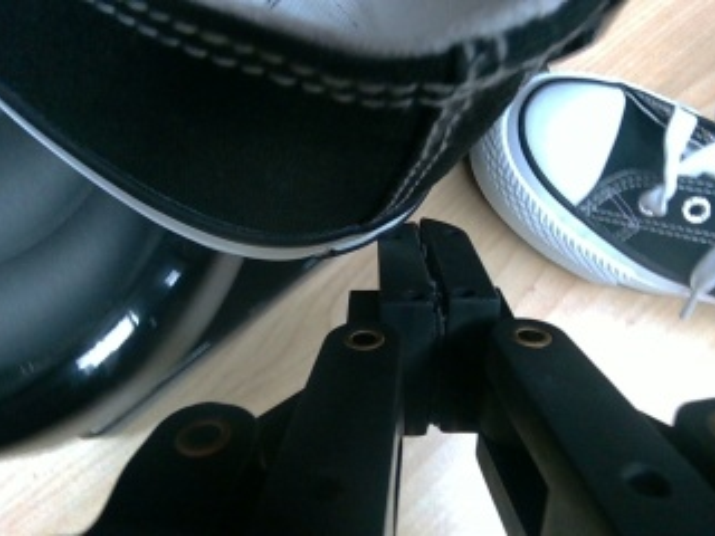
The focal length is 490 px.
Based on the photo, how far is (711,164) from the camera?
175 millimetres

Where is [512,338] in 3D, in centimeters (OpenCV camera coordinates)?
(2.5, 1.1, 7.6)

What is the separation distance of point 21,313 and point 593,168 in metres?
0.191

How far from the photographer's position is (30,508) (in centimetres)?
19.6

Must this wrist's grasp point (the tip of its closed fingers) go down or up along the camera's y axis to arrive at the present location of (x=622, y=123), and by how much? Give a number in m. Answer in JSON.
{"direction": "up", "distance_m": 0.059}

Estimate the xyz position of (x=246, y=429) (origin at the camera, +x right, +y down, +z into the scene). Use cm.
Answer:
(-1.4, 2.0, 6.1)

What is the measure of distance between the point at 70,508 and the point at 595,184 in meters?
0.244

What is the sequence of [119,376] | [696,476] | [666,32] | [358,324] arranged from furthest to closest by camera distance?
[666,32] > [119,376] > [358,324] > [696,476]

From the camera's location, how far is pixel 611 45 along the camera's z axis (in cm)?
25.9

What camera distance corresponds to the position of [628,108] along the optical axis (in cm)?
18.6

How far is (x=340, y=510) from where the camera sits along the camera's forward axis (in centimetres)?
4.9

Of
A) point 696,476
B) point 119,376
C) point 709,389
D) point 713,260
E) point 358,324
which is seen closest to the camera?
point 696,476

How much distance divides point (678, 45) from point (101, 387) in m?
0.319

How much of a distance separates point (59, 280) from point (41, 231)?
13 mm

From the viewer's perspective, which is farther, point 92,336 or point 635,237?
point 635,237

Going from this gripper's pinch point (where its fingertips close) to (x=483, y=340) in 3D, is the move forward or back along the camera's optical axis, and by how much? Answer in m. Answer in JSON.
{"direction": "back", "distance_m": 0.023}

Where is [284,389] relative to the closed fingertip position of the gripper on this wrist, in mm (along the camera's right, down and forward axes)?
(-47, 50, 99)

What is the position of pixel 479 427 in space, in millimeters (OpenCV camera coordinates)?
(23, 30, 91)

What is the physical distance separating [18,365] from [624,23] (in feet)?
1.031

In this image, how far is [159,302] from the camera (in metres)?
0.111

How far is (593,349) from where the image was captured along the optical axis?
0.217 metres

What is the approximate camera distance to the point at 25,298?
0.381 ft

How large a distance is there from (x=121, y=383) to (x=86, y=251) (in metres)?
0.034

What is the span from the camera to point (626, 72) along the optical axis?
25.6cm

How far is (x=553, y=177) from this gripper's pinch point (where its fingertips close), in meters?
0.107

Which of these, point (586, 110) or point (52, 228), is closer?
point (52, 228)

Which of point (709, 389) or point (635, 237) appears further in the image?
point (709, 389)
